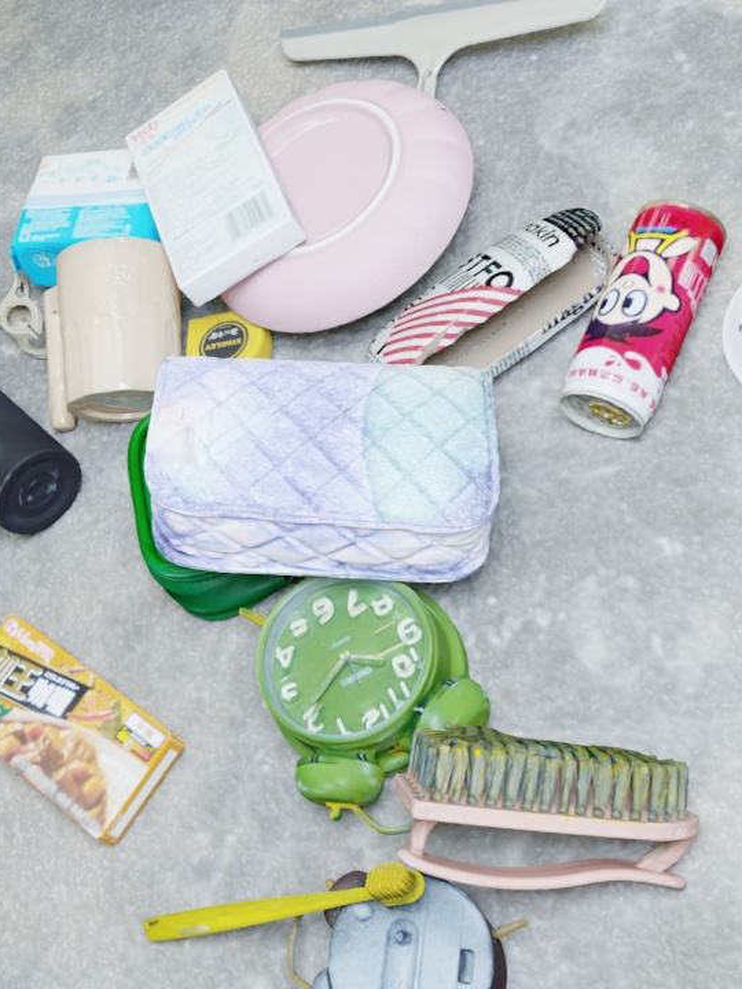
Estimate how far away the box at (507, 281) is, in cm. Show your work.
Edges: (382, 363), (592, 212)
True size across the line of sight ≈ 16.0 cm
Size in the image = √((592 − 382)² + (363 − 212)²) = 259 px
Focal length ≈ 1260 px
Depth = focal length × true size / size in the image = 1260 × 16.0 / 259 = 77.8 cm
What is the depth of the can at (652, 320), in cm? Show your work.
Edges: (688, 205), (593, 433)
True size across the line of sight ≈ 14.2 cm
Size in the image = √((688 − 593)² + (433 − 205)²) = 247 px
Depth = focal length × true size / size in the image = 1260 × 14.2 / 247 = 72.4 cm
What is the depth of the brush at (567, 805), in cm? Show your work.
Edges: (394, 788), (697, 836)
True size across the line of sight ≈ 14.9 cm
Size in the image = √((697 − 394)² + (836 − 788)²) = 307 px
Depth = focal length × true size / size in the image = 1260 × 14.9 / 307 = 61.2 cm
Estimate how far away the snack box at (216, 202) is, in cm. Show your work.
Edges: (171, 104), (252, 274)
True size across the line of sight ≈ 12.4 cm
Size in the image = √((252 − 171)² + (274 − 104)²) = 188 px
Depth = focal length × true size / size in the image = 1260 × 12.4 / 188 = 83.1 cm
